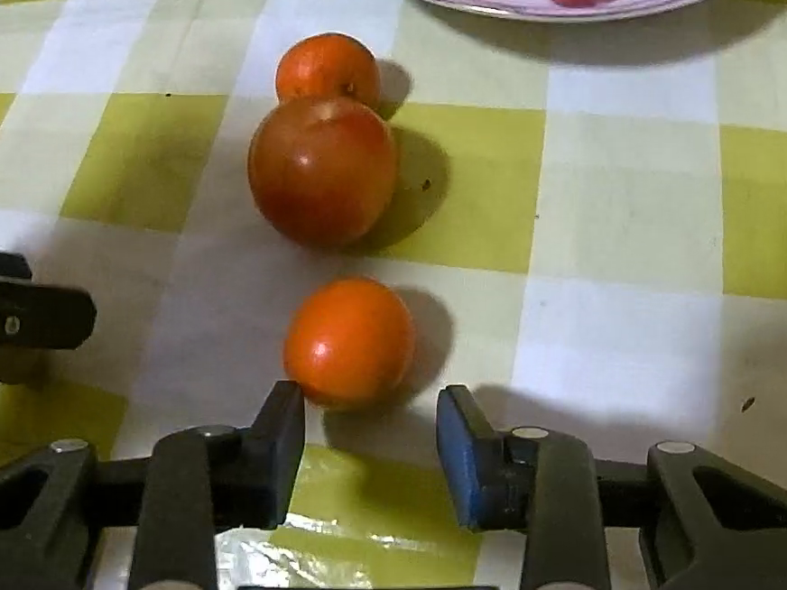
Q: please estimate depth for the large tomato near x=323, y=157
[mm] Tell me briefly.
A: Estimated at 175 millimetres.
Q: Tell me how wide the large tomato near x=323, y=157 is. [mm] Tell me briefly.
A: About 42 millimetres across.
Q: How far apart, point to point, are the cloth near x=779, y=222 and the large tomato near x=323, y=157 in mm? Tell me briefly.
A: Roughly 134 millimetres.
